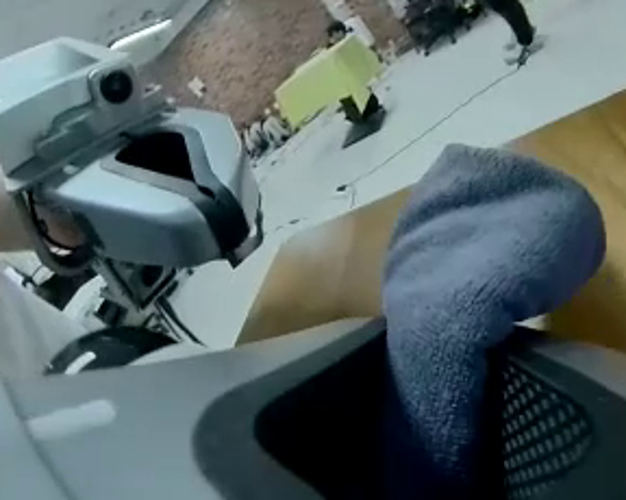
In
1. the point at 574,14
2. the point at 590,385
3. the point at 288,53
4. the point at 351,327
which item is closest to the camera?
the point at 590,385

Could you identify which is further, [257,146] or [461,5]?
[257,146]

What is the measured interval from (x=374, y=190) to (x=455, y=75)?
138.5cm

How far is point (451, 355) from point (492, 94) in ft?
7.161

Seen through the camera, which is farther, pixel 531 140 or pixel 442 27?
pixel 442 27

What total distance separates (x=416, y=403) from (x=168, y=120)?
0.180 meters

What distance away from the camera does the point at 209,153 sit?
14.3cm

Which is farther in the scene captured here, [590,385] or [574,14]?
[574,14]

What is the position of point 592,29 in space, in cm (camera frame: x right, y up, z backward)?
(178.6, 143.1, -130.6)

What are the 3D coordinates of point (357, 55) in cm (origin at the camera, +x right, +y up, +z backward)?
(28.4, 157.5, -239.7)

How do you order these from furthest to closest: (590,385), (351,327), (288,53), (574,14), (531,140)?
(288,53)
(574,14)
(531,140)
(351,327)
(590,385)

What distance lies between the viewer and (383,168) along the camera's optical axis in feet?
6.682

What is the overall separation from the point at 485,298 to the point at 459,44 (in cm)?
374.2

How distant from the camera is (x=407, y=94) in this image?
2711 millimetres

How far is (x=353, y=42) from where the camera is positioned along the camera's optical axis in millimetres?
2405

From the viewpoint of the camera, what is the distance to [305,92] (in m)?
2.400

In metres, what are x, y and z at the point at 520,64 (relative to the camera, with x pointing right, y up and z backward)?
(1.363, 1.250, -1.680)

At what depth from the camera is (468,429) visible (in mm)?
79

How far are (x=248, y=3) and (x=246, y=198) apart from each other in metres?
5.811

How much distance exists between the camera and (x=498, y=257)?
0.072 m

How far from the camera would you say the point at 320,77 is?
227.5 cm

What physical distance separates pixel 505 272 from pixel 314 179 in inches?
108.33

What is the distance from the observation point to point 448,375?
0.246 feet
